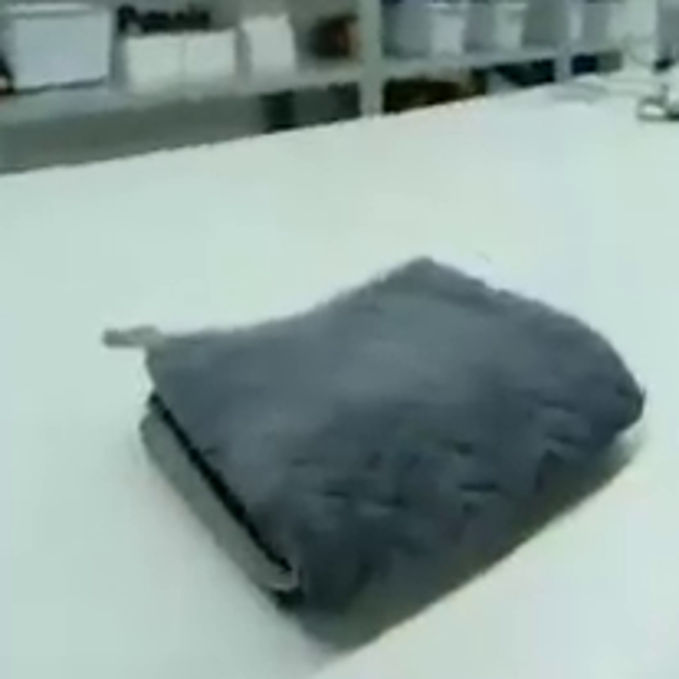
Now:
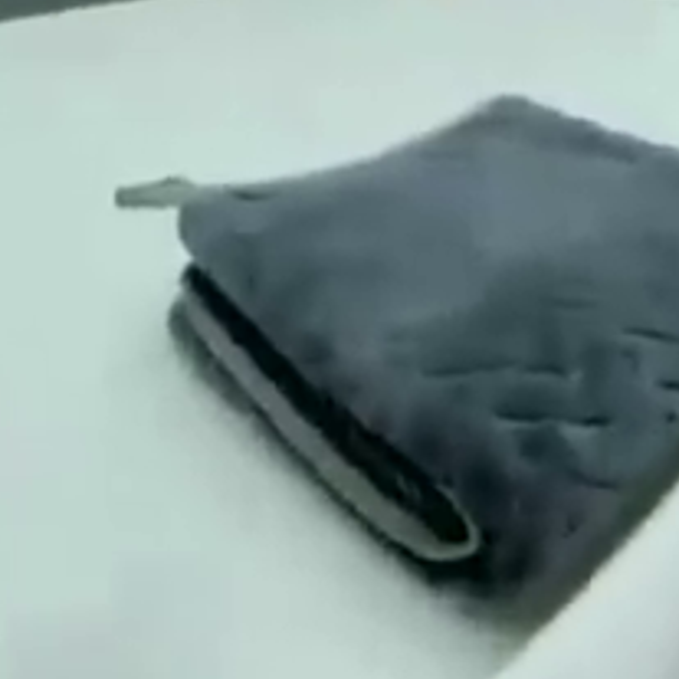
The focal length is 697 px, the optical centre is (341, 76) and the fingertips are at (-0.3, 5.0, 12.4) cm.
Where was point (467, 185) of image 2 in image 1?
[365, 332]
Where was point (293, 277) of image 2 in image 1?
[213, 401]
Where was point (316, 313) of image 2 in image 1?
[222, 426]
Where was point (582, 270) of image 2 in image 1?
[418, 397]
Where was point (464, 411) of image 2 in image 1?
[297, 490]
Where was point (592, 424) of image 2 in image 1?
[392, 505]
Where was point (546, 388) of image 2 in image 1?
[366, 480]
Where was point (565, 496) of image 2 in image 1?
[358, 552]
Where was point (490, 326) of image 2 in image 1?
[333, 435]
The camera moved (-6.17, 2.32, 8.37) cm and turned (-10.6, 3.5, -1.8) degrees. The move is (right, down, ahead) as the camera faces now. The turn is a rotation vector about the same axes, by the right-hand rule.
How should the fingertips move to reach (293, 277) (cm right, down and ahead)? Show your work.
Match in image 1: (213, 401)
Lens distortion: too large to triangulate
Depth by eye ≈ 20.7 cm
Right of the camera ≈ -1.5 cm
Down from the camera ≈ 6.1 cm
From the fingertips = (right, down, depth) − fingertips = (-1.5, 6.1, 20.7) − (-0.3, 5.0, 12.4) = (-1.2, 1.1, 8.3) cm
Would closing now pinch that exact spot? no
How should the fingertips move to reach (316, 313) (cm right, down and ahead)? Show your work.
Match in image 1: (222, 426)
Lens distortion: too large to triangulate
Depth by eye ≈ 19.0 cm
Right of the camera ≈ -0.7 cm
Down from the camera ≈ 6.7 cm
From the fingertips = (right, down, depth) − fingertips = (-0.7, 6.7, 19.0) − (-0.3, 5.0, 12.4) = (-0.4, 1.7, 6.6) cm
Would closing now pinch that exact spot? no
